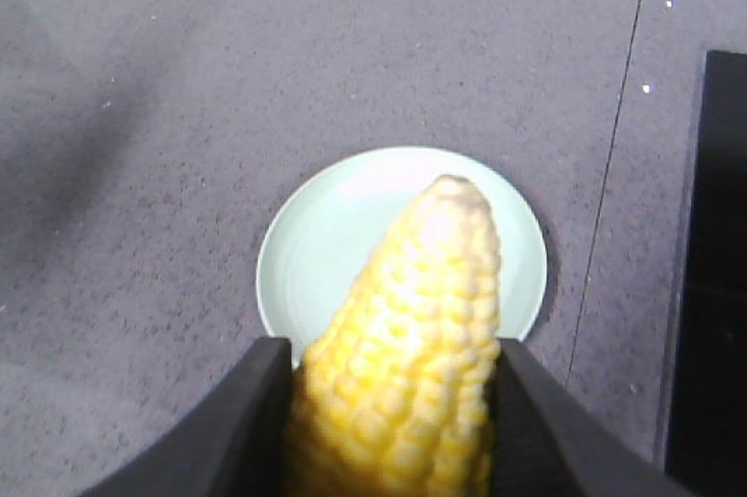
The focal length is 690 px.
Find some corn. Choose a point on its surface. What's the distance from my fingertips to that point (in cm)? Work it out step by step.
Where the fingertips would meet: pixel (393, 390), depth ≈ 12.0 cm
Corn: pixel (388, 426), depth ≈ 9.9 cm
Ahead = object depth − fingertip depth = 9.9 − 12.0 = -2.1 cm
Right of the fingertips ≈ -0.1 cm
Down from the fingertips ≈ 0.0 cm
Distance = √(ahead² + right² + down²) = √((-2.1)² + (-0.1)² + 0.0²) = 2.1 cm
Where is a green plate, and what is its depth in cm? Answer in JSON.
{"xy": [321, 238], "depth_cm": 50.5}
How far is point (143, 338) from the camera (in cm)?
48.5
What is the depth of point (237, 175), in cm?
56.1
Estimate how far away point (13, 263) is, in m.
0.535
